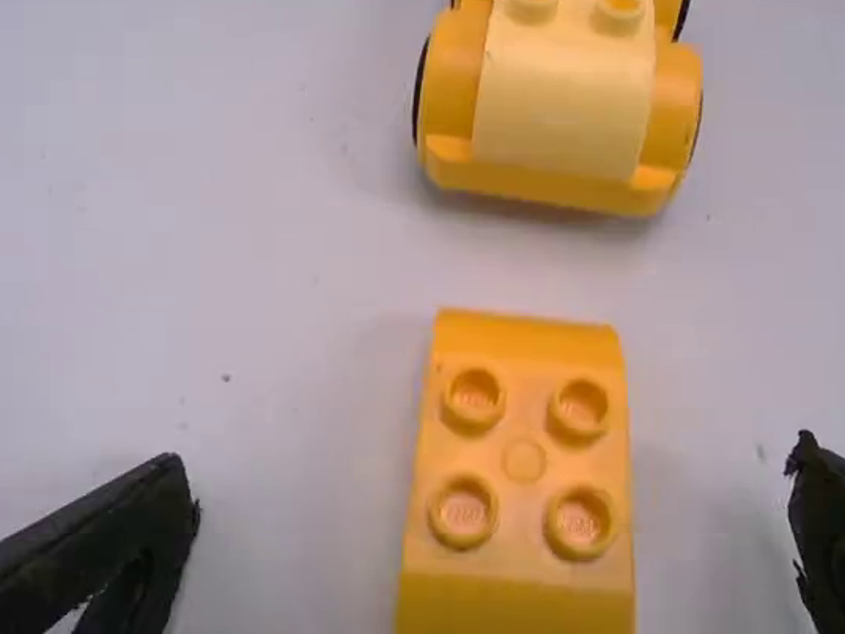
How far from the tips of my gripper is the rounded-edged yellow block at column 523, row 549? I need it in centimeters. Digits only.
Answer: 1.5
